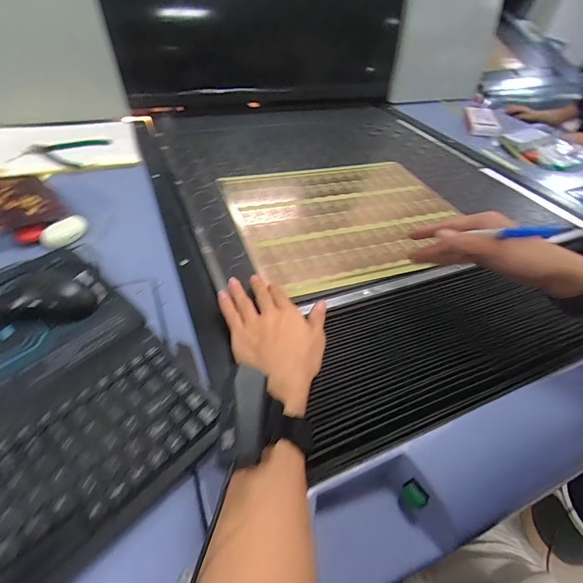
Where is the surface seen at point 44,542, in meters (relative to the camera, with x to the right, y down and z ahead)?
(-0.171, 0.174, 0.235)

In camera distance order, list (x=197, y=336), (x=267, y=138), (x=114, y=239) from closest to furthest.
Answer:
(x=197, y=336) < (x=114, y=239) < (x=267, y=138)

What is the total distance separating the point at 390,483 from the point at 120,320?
0.340 meters

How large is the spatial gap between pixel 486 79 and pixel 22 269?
2237 millimetres

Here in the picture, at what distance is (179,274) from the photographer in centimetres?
46.6

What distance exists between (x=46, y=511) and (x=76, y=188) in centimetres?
52.3

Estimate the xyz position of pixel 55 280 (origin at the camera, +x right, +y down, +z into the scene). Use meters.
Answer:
(-0.290, -0.014, 0.415)

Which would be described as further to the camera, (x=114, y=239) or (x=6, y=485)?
(x=114, y=239)

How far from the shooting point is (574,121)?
1767mm

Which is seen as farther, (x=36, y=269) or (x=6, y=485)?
(x=36, y=269)

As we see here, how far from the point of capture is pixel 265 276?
0.462m

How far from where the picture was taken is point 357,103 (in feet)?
3.388

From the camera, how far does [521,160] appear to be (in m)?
0.879

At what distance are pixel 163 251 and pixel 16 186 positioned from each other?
1.005ft

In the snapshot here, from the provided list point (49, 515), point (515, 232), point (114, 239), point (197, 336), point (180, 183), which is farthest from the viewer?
point (180, 183)

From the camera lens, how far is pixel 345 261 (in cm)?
50.6

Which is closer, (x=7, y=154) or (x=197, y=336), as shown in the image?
(x=197, y=336)

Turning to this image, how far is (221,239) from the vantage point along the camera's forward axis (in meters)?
0.523

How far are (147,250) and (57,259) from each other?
0.374ft

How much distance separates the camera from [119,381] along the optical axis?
1.035ft

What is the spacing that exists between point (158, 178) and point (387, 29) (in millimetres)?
1372

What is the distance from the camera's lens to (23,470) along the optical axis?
0.856 feet

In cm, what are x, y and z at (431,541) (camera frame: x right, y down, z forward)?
(12.5, 22.3, 30.3)
